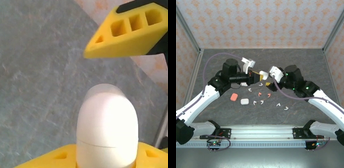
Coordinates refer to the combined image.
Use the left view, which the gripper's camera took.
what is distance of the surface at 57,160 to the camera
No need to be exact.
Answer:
76 millimeters
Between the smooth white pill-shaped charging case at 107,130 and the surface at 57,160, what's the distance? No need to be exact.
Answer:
21 millimeters
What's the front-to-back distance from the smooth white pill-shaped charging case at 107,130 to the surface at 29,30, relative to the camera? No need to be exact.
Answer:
463 millimeters
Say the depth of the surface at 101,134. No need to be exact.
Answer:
69 millimeters
